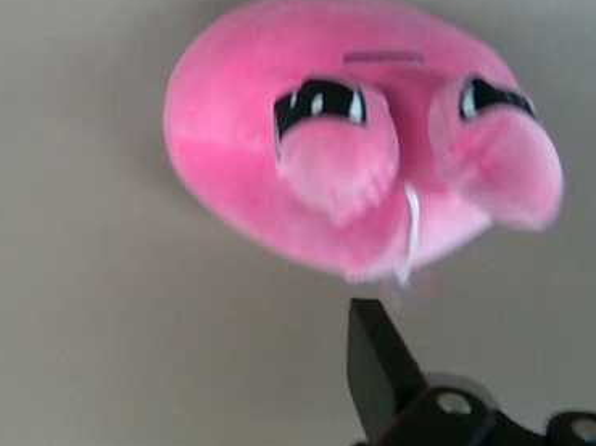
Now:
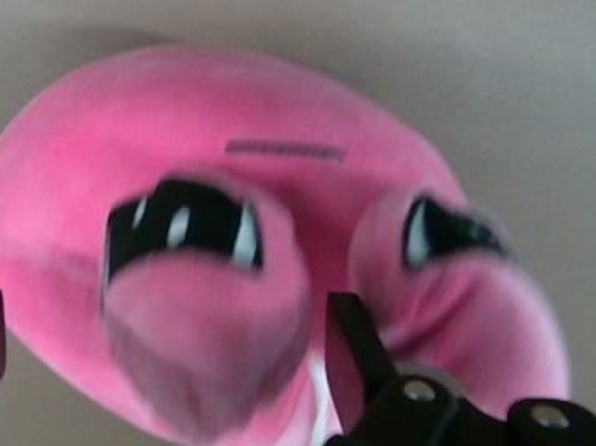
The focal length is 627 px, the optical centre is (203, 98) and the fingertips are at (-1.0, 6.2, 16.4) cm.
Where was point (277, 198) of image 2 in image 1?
[378, 89]
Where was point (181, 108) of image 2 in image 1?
[311, 34]
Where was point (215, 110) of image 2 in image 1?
[333, 33]
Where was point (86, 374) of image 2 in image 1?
[254, 213]
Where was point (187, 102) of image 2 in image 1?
[314, 30]
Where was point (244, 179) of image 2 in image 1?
[355, 78]
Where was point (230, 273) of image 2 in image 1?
[348, 125]
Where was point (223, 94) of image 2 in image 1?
[338, 23]
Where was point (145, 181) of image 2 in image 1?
[293, 82]
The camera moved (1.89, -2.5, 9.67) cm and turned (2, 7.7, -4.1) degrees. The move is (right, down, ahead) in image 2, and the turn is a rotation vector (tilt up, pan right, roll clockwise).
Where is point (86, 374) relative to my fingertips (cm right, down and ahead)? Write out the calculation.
In image 1: (254, 213)
Lens distortion: small
Corrected for the turn = (254, 213) rotated by (-2, -7.7, 4.1) degrees = (161, 236)
Disparity in y = 236 − 374 = -138 px
Pixels from centre = 236 − 98 = 138 px
Depth = (focal length × move down − pixels from centre × move ahead) / disparity = (627 × (-2.5) − 138 × 9.67) / (-138) = (-1567.5 − 1334.46) / (-138) = -2901.96 / (-138) = 21.0 cm
Right of the camera = (x − centre x) × depth / focal length = (86 − 203) × 21.0 / 627 = -3.9 cm
Down from the camera = (y − centre y) × depth / focal length = (374 − 98) × 21.0 / 627 = 9.2 cm
Offset = (right, down, depth) − fingertips = (-3.9, 9.2, 21.0) − (-1.0, 6.2, 16.4) = (-2.9, 3.0, 4.6) cm
Would the fingertips close on that exact spot? no
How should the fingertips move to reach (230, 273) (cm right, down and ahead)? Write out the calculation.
In image 1: (348, 125)
Lens distortion: small
Corrected for the turn = (348, 125) rotated by (-2, -7.7, 4.1) degrees = (259, 153)
Disparity in y = 153 − 273 = -120 px
Pixels from centre = 153 − 98 = 55 px
Depth = (focal length × move down − pixels from centre × move ahead) / disparity = (627 × (-2.5) − 55 × 9.67) / (-120) = (-1567.5 − 531.85) / (-120) = -2099.35 / (-120) = 17.5 cm
Right of the camera = (x − centre x) × depth / focal length = (230 − 203) × 17.5 / 627 = 0.8 cm
Down from the camera = (y − centre y) × depth / focal length = (273 − 98) × 17.5 / 627 = 4.9 cm
Offset = (right, down, depth) − fingertips = (0.8, 4.9, 17.5) − (-1.0, 6.2, 16.4) = (1.8, -1.3, 1.1) cm
Would the fingertips close on that exact spot? maybe
